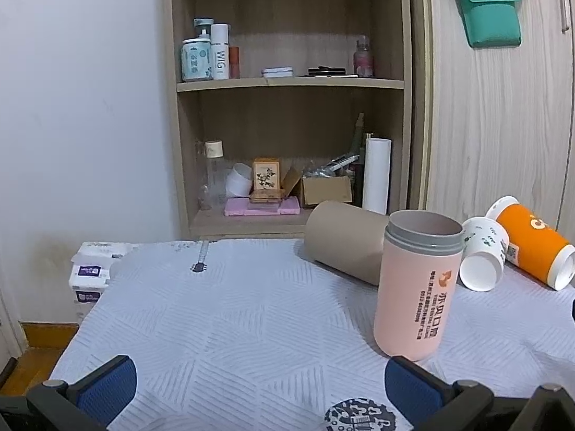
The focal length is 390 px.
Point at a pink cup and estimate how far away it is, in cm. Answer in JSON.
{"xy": [423, 244], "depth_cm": 25.0}
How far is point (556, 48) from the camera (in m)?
0.55
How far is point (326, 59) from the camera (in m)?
0.91
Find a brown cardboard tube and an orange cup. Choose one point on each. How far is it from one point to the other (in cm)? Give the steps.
Brown cardboard tube: at (343, 237), depth ≈ 41.5 cm
Orange cup: at (539, 251), depth ≈ 39.1 cm
Gap in the image plane ≈ 26.0 cm
Depth gap = 41.5 - 39.1 = 2.4 cm
Straight-line distance = √(gap in the image plane² + depth gap²) = √(26.0² + 2.4²) = 26.1 cm
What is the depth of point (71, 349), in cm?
32.6
